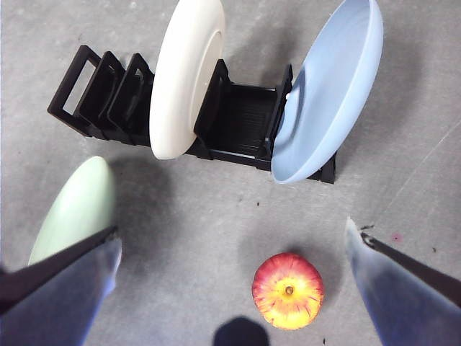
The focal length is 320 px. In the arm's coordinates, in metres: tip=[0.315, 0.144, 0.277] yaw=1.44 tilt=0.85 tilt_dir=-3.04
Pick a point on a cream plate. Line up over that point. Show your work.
Cream plate: at (186, 76)
Spot straight below the gripper: (288, 288)
Error right in the picture ≈ -0.068 m
Error up in the picture ≈ 0.173 m
Picture right, in the arm's axes = (cos(yaw), sin(yaw)) = (cos(1.44), sin(1.44)) = (0.130, 0.991)
Picture up, in the arm's axes = (-sin(yaw), cos(yaw)) = (-0.991, 0.130)
Move = error right × picture right + error up × picture up = -0.068 × (0.130, 0.991) + 0.173 × (-0.991, 0.130) = (-0.180, -0.045) m
Target = tip + move = (0.315, 0.144) + (-0.180, -0.045) = (0.135, 0.099) m
Distance to move = √((-0.180)² + (-0.045)²) = 0.186 m
Lined up before the move (within 0.02 m)? 0.186 ≥ 0.02, so no
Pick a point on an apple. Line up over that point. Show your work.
Apple: at (288, 290)
Spot straight below the gripper: (288, 288)
Error right in the picture ≈ 0.000 m
Error up in the picture ≈ -0.002 m
Picture right, in the arm's axes = (cos(yaw), sin(yaw)) = (cos(1.44), sin(1.44)) = (0.130, 0.991)
Picture up, in the arm's axes = (-sin(yaw), cos(yaw)) = (-0.991, 0.130)
Move = error right × picture right + error up × picture up = 0.000 × (0.130, 0.991) + (-0.002) × (-0.991, 0.130) = (0.002, 0.000) m
Target = tip + move = (0.315, 0.144) + (0.002, 0.000) = (0.317, 0.144) m
Distance to move = √(0.002² + 0.000²) = 0.002 m
Lined up before the move (within 0.02 m)? 0.002 < 0.02, so yes
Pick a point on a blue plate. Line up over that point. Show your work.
Blue plate: at (328, 94)
Spot straight below the gripper: (288, 288)
Error right in the picture ≈ 0.059 m
Error up in the picture ≈ 0.198 m
Picture right, in the arm's axes = (cos(yaw), sin(yaw)) = (cos(1.44), sin(1.44)) = (0.130, 0.991)
Picture up, in the arm's axes = (-sin(yaw), cos(yaw)) = (-0.991, 0.130)
Move = error right × picture right + error up × picture up = 0.059 × (0.130, 0.991) + 0.198 × (-0.991, 0.130) = (-0.189, 0.084) m
Target = tip + move = (0.315, 0.144) + (-0.189, 0.084) = (0.126, 0.228) m
Distance to move = √((-0.189)² + 0.084²) = 0.207 m
Lined up before the move (within 0.02 m)? 0.207 ≥ 0.02, so no
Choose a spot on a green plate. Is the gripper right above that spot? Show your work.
Green plate: at (75, 209)
Spot straight below the gripper: (288, 288)
Error right in the picture ≈ -0.255 m
Error up in the picture ≈ 0.099 m
Picture right, in the arm's axes = (cos(yaw), sin(yaw)) = (cos(1.44), sin(1.44)) = (0.130, 0.991)
Picture up, in the arm's axes = (-sin(yaw), cos(yaw)) = (-0.991, 0.130)
Move = error right × picture right + error up × picture up = -0.255 × (0.130, 0.991) + 0.099 × (-0.991, 0.130) = (-0.131, -0.240) m
Target = tip + move = (0.315, 0.144) + (-0.131, -0.240) = (0.184, -0.096) m
Distance to move = √((-0.131)² + (-0.240)²) = 0.273 m
Lined up (within 0.02 m)? 0.273 ≥ 0.02, so no
